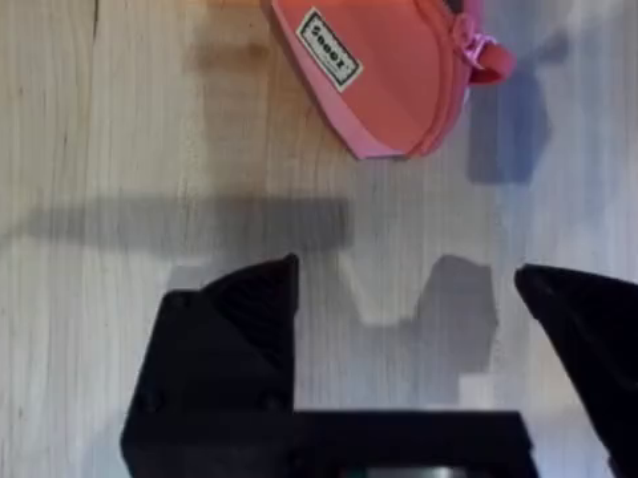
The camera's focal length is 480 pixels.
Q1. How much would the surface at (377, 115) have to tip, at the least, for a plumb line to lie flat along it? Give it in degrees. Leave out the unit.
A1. 23

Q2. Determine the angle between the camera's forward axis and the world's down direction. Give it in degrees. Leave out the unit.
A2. 12

